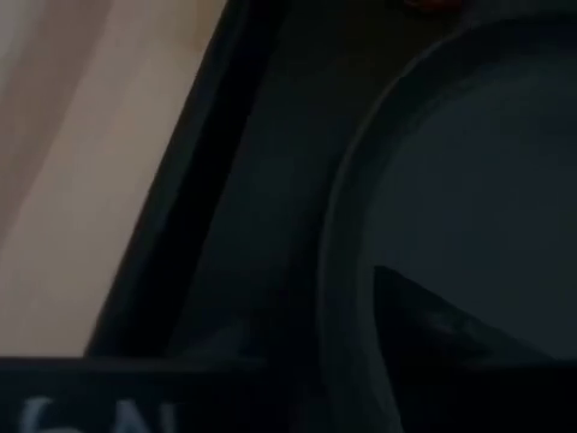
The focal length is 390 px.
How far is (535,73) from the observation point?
137 millimetres

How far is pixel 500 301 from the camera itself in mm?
135

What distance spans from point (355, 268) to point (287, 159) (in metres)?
0.061

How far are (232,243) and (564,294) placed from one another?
0.127 meters

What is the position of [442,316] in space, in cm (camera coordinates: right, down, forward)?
(3.0, 1.9, 7.2)

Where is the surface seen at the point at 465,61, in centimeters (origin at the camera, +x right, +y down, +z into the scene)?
(6.2, -5.4, 13.3)

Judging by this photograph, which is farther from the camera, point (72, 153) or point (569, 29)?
point (72, 153)

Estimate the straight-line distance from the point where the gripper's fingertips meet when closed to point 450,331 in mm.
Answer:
43

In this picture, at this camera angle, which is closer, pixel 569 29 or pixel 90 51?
pixel 569 29

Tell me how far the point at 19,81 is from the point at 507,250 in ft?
0.667

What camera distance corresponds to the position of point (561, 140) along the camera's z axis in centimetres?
14.1

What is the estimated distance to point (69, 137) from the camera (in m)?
0.162

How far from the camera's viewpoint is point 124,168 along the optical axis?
0.161 m

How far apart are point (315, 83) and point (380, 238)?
0.270 feet

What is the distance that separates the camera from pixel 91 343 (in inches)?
5.31

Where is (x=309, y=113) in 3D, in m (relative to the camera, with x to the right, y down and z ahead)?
(0.010, -0.045, 0.172)

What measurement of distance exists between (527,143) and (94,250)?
0.168m

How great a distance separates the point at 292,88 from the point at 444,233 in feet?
0.299

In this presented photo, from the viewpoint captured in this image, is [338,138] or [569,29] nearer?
[569,29]

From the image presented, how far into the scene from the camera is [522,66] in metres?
0.136

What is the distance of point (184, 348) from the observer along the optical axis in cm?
14.8

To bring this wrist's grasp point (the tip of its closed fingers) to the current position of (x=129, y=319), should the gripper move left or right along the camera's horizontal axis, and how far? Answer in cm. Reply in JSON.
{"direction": "left", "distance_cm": 7.1}

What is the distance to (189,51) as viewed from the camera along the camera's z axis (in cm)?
17.5

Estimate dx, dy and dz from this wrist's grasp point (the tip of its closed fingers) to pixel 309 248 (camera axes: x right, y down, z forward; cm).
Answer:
(-0.8, -0.7, 5.2)

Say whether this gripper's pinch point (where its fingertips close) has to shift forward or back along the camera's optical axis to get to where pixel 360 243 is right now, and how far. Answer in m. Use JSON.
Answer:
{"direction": "forward", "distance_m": 0.023}
